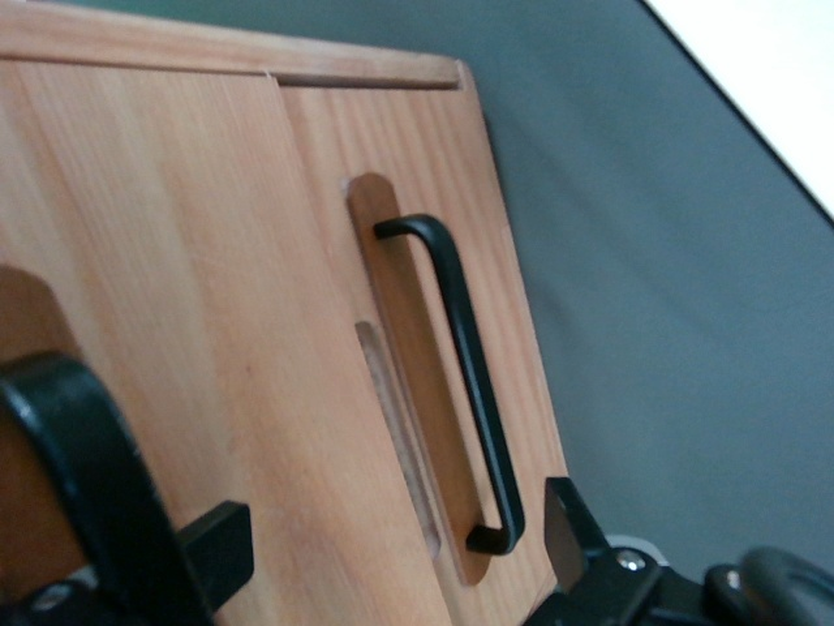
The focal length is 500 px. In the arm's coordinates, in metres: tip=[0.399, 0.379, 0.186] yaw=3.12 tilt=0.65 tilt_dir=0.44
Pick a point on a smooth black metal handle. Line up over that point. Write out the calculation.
Smooth black metal handle: at (485, 540)
Spot straight below the gripper: (594, 290)
Error right in the picture ≈ -0.004 m
Error up in the picture ≈ -0.092 m
Picture right, in the arm's axes = (cos(yaw), sin(yaw)) = (cos(3.12), sin(3.12)) = (-1.000, 0.022)
Picture up, in the arm's axes = (-sin(yaw), cos(yaw)) = (-0.022, -1.000)
Move = error right * picture right + error up * picture up = -0.004 * (-1.000, 0.022) + (-0.092) * (-0.022, -1.000) = (0.006, 0.092) m
Goal = tip + move = (0.399, 0.379) + (0.006, 0.092) = (0.405, 0.471) m
Length of the move = sqrt(0.006^2 + 0.092^2) = 0.092 m
Lined up before the move (within 0.02 m)? 0.092 >= 0.02, so no
